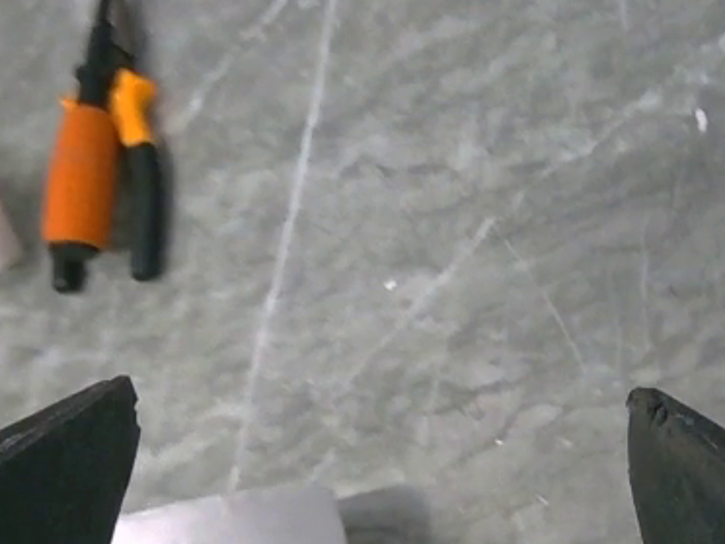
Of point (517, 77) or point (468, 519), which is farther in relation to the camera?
point (517, 77)

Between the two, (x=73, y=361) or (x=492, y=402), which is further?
(x=73, y=361)

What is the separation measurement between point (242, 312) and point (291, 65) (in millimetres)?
110

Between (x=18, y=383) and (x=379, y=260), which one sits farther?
(x=18, y=383)

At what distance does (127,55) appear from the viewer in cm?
39.3

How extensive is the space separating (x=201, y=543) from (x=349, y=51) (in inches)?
8.61

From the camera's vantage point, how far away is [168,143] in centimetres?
38.3

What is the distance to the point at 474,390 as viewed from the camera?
1.004 feet

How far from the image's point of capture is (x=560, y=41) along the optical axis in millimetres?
330

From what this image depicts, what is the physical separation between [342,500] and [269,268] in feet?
0.322

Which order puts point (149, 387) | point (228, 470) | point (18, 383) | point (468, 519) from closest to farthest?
1. point (468, 519)
2. point (228, 470)
3. point (149, 387)
4. point (18, 383)

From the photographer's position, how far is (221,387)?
34.3cm

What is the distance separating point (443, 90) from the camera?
343 mm

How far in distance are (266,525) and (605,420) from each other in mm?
124

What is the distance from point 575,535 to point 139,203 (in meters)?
0.220

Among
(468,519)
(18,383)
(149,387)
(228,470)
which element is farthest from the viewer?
(18,383)

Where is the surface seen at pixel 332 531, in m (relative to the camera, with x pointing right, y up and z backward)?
(-0.009, -0.081, -0.263)

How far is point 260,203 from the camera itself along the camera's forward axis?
0.359 m

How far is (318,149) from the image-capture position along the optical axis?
0.356 m

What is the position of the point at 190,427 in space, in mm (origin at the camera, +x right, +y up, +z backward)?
(-69, -63, -343)

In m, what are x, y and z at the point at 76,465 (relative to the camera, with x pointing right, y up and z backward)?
(-0.042, -0.028, -0.126)

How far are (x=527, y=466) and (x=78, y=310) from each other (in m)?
0.207

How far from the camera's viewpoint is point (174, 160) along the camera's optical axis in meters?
0.379
